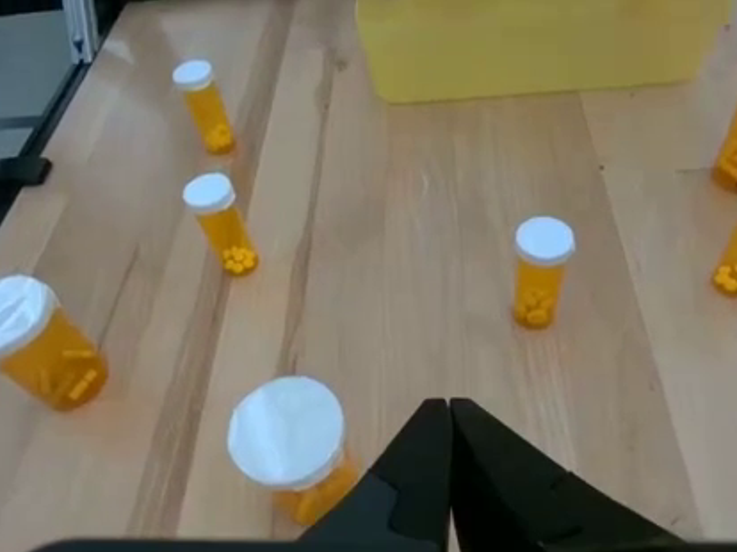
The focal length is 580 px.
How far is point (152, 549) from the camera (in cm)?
3.5
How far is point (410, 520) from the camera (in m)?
0.062
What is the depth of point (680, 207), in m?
0.347
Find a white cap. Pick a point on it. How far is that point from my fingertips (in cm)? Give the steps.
Where the fingertips would meet: at (445, 417), depth ≈ 10.9 cm
White cap: at (285, 426), depth ≈ 21.9 cm
Ahead = object depth − fingertip depth = 21.9 − 10.9 = 11.0 cm
Right of the fingertips ≈ -5.0 cm
Down from the fingertips ≈ 2.2 cm
Total distance = √(ahead² + right² + down²) = √(11.0² + (-5.0)² + 2.2²) = 12.3 cm
